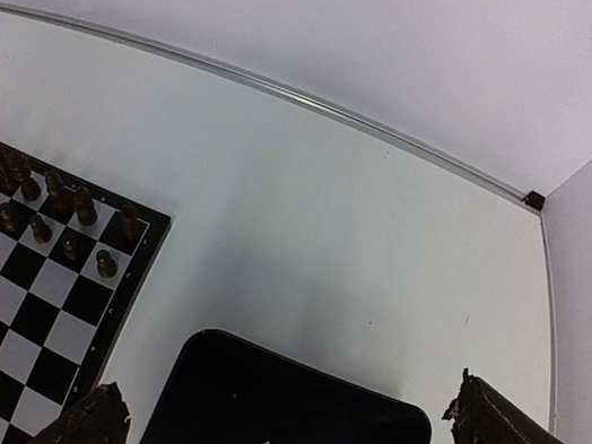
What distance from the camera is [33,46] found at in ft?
1.260

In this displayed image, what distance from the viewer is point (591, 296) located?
0.374 metres

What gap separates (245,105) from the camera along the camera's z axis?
42.4 cm

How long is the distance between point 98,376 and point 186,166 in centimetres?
20.8

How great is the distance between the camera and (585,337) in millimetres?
358

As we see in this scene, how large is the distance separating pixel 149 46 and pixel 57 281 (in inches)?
13.48

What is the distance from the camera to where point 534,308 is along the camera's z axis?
0.401 metres

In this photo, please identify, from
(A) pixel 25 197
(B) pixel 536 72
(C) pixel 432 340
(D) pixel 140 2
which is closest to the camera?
(A) pixel 25 197

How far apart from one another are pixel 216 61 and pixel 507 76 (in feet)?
1.202

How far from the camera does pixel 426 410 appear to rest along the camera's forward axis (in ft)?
1.004

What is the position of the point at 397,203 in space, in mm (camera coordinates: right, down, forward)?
(110, -19, 415)

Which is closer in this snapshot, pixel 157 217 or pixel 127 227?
pixel 127 227

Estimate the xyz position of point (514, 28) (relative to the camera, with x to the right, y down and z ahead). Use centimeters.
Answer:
(24.1, -21.0, 34.4)

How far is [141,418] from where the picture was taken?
243mm

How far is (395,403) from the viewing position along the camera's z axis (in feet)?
0.807

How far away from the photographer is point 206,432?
9.88 inches

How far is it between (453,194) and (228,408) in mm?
351

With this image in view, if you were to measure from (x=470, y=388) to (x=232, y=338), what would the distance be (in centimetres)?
17.5

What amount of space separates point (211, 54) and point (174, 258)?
11.76 inches

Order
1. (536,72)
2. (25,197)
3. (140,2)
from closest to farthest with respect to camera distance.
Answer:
(25,197), (536,72), (140,2)

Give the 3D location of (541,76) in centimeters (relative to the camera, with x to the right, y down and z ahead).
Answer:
(29.4, -17.1, 37.7)

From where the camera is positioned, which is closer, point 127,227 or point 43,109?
point 127,227

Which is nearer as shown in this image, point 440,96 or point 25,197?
point 25,197
